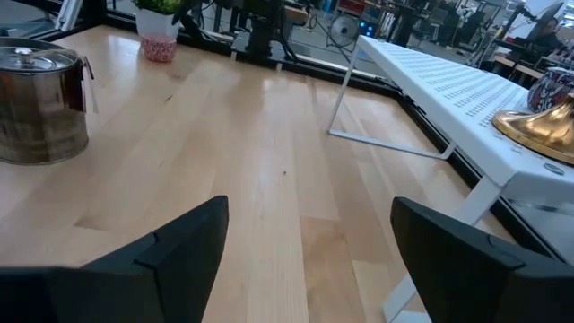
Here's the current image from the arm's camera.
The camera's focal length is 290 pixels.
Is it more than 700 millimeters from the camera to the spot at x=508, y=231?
no
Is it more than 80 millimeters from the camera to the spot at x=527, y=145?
yes
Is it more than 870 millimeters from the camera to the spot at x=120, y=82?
no
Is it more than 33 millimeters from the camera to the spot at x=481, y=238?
yes
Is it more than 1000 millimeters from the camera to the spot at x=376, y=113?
no
